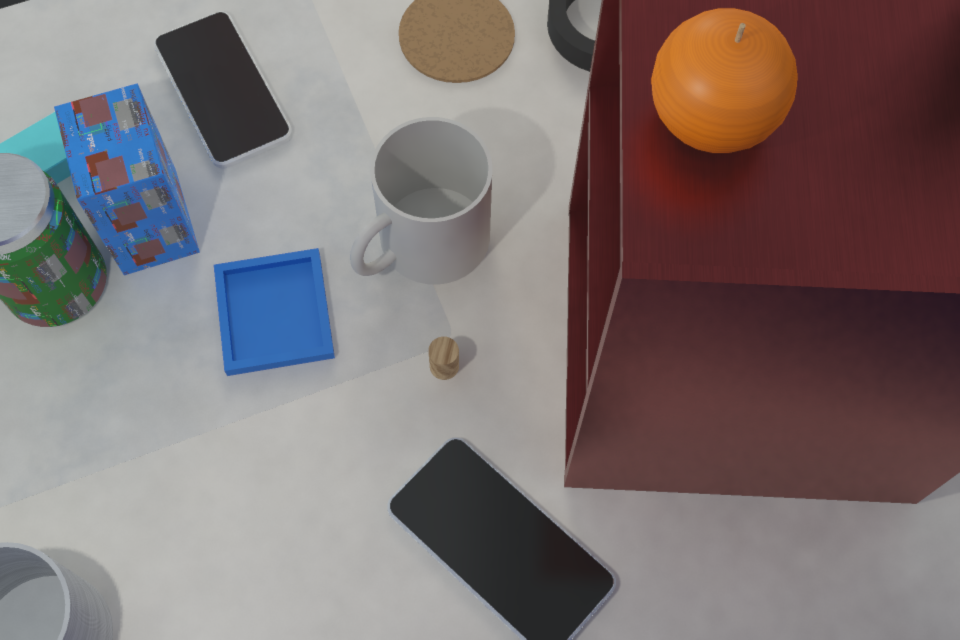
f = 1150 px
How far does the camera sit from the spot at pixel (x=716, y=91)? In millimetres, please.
498
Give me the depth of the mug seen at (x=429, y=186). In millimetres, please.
928
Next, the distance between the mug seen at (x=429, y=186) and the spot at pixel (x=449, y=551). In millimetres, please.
296
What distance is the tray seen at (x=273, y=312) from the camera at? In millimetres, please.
886
